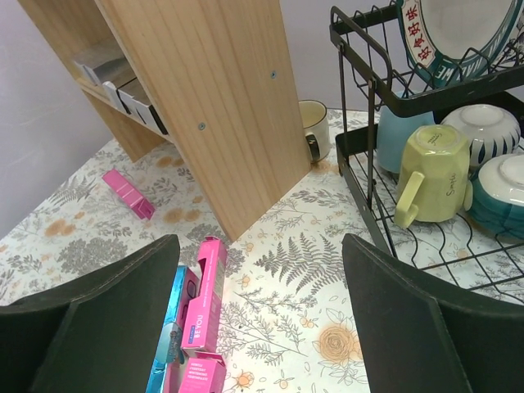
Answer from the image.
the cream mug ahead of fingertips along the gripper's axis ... 36 centimeters
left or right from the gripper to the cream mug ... right
